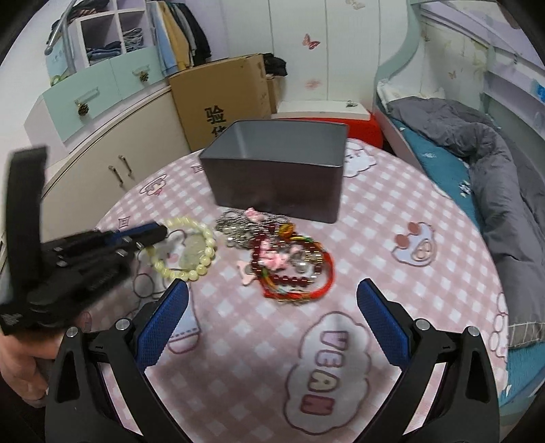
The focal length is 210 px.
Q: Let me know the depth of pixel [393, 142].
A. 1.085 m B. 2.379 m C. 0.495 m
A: A
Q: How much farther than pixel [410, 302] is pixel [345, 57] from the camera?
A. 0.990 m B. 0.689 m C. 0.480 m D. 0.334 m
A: A
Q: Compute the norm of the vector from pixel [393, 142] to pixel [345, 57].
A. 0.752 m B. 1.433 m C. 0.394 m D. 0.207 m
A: A
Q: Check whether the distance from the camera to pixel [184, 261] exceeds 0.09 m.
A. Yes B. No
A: A
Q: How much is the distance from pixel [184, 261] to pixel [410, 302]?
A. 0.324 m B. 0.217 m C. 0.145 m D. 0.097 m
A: B
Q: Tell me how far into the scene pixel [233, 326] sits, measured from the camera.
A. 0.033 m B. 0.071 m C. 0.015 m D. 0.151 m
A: D
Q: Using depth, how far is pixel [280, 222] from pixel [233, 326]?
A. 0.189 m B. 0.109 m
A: B
